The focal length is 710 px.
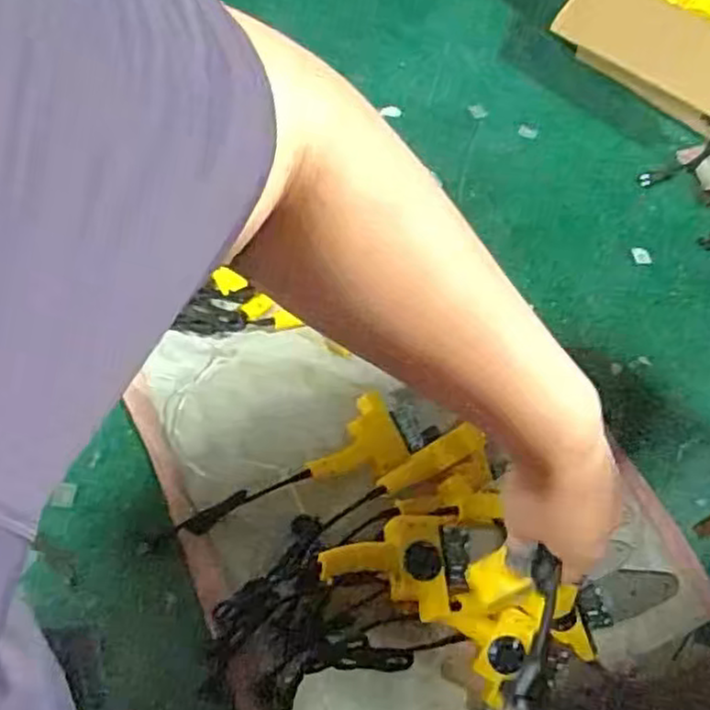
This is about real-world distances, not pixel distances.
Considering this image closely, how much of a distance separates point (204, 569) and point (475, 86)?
4.533 ft

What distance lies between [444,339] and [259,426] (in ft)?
2.89

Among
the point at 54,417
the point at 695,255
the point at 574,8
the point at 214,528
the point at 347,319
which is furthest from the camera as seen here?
the point at 574,8

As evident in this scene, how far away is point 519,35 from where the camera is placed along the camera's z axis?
6.145 ft

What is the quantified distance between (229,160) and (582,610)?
3.046 ft

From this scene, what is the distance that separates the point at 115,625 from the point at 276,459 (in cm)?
34.6

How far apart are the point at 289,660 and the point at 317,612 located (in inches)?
3.15

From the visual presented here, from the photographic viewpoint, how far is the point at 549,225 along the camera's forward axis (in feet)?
4.94

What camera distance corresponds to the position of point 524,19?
6.251 feet

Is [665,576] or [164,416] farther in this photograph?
[164,416]

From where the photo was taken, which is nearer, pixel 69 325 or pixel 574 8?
pixel 69 325

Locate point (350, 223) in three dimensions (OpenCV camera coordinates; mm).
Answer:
(-2, -55, 305)

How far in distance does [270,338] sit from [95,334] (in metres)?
1.08

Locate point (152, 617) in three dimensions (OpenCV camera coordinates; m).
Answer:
(-0.299, 0.388, 1.018)

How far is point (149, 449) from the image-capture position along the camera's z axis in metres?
1.17

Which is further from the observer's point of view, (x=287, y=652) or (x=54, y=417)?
(x=287, y=652)

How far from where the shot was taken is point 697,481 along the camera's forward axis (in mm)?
1151

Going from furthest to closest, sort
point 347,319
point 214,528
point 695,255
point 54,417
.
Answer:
point 695,255 → point 214,528 → point 347,319 → point 54,417

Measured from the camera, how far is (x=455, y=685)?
3.115 ft

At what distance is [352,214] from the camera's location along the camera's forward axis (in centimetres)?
30.4

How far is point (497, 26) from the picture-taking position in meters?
1.95

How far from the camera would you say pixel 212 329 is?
1.26 m

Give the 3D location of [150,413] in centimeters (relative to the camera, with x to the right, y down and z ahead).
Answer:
(-34.3, 9.9, 119.1)
